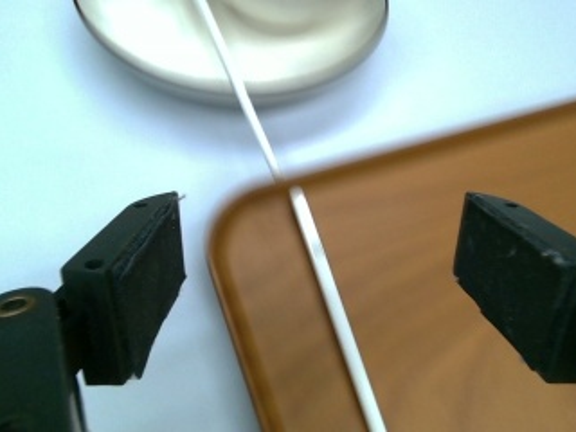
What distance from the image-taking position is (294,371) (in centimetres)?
15.5

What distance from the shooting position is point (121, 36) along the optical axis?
7.80 inches

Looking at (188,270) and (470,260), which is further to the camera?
(188,270)

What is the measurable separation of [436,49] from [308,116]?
0.11 m

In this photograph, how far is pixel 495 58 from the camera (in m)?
0.26

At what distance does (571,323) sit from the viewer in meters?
0.07

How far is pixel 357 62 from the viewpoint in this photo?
0.21m

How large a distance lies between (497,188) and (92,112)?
0.724ft

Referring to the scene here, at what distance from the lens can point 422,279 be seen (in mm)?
174

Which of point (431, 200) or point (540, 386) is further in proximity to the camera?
point (431, 200)

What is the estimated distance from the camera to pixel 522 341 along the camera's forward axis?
8.0 centimetres

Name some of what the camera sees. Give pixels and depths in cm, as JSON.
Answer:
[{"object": "thin white stick", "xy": [321, 270], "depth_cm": 17.4}, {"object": "wooden tray", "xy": [486, 180], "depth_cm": 20.5}, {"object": "counter", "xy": [20, 162], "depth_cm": 19.2}, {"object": "pale plate", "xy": [182, 54], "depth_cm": 19.9}]

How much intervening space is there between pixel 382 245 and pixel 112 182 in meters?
0.13

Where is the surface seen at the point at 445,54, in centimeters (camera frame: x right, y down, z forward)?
(10.4, -10.6, 25.4)

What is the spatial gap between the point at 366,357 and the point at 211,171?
0.376 feet

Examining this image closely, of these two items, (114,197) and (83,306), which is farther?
(114,197)

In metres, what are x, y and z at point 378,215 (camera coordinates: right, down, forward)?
(0.044, 0.000, 0.188)

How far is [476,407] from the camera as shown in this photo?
0.501 feet
